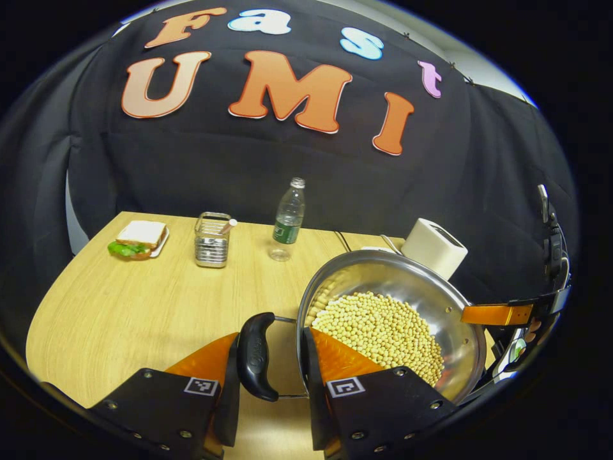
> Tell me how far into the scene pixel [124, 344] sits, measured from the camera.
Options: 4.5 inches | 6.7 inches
6.7 inches
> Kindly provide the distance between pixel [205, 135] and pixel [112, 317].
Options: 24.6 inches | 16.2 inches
24.6 inches
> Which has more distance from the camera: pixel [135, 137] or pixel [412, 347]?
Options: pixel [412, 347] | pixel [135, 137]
pixel [135, 137]
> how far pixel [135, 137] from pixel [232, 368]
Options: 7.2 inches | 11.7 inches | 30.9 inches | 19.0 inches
30.9 inches
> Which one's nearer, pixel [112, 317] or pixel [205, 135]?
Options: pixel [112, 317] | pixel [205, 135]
pixel [112, 317]
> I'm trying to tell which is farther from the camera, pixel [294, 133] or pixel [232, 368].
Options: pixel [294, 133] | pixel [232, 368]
pixel [294, 133]
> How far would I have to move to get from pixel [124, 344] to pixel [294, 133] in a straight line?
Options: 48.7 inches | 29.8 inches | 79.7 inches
29.8 inches
